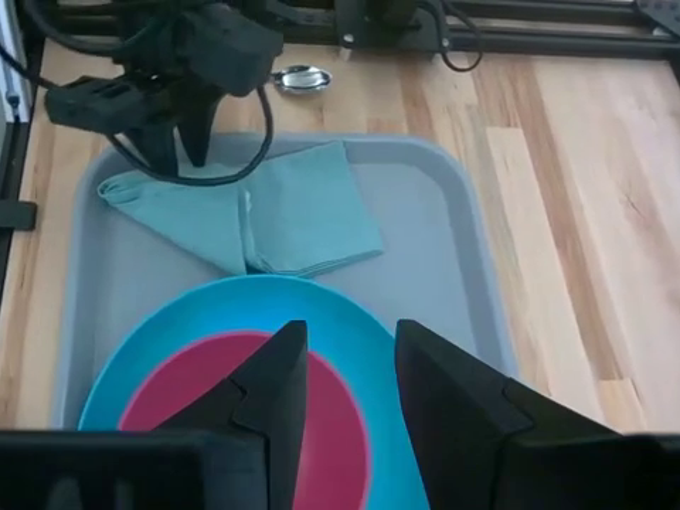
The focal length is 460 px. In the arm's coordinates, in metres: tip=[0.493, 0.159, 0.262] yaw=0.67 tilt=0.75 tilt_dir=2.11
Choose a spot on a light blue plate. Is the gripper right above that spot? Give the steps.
Light blue plate: pixel (238, 303)
Spot straight below the gripper: (278, 411)
Offset right in the picture ≈ -0.035 m
Offset up in the picture ≈ 0.079 m
Picture right, in the arm's axes = (cos(yaw), sin(yaw)) = (cos(0.67), sin(0.67)) = (0.784, 0.621)
Picture up, in the arm's axes = (-sin(yaw), cos(yaw)) = (-0.621, 0.784)
Move = offset right × picture right + offset up × picture up = -0.035 × (0.784, 0.621) + 0.079 × (-0.621, 0.784) = (-0.076, 0.040) m
Target = tip + move = (0.493, 0.159) + (-0.076, 0.040) = (0.417, 0.199) m
Length of the move = √((-0.076)² + 0.040²) = 0.086 m
Lined up (within 0.02 m)? 0.086 ≥ 0.02, so no
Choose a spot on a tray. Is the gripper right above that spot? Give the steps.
Tray: pixel (427, 284)
Spot straight below the gripper: (278, 411)
Offset right in the picture ≈ 0.131 m
Offset up in the picture ≈ 0.111 m
Picture right, in the arm's axes = (cos(yaw), sin(yaw)) = (cos(0.67), sin(0.67)) = (0.784, 0.621)
Picture up, in the arm's axes = (-sin(yaw), cos(yaw)) = (-0.621, 0.784)
Move = offset right × picture right + offset up × picture up = 0.131 × (0.784, 0.621) + 0.111 × (-0.621, 0.784) = (0.034, 0.168) m
Target = tip + move = (0.493, 0.159) + (0.034, 0.168) = (0.527, 0.327) m
Length of the move = √(0.034² + 0.168²) = 0.171 m
Lined up (within 0.02 m)? 0.171 ≥ 0.02, so no
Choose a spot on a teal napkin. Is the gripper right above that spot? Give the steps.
Teal napkin: pixel (285, 224)
Spot straight below the gripper: (278, 411)
Offset right in the picture ≈ 0.002 m
Offset up in the picture ≈ 0.158 m
Picture right, in the arm's axes = (cos(yaw), sin(yaw)) = (cos(0.67), sin(0.67)) = (0.784, 0.621)
Picture up, in the arm's axes = (-sin(yaw), cos(yaw)) = (-0.621, 0.784)
Move = offset right × picture right + offset up × picture up = 0.002 × (0.784, 0.621) + 0.158 × (-0.621, 0.784) = (-0.097, 0.125) m
Target = tip + move = (0.493, 0.159) + (-0.097, 0.125) = (0.396, 0.284) m
Length of the move = √((-0.097)² + 0.125²) = 0.158 m
Lined up (within 0.02 m)? 0.158 ≥ 0.02, so no
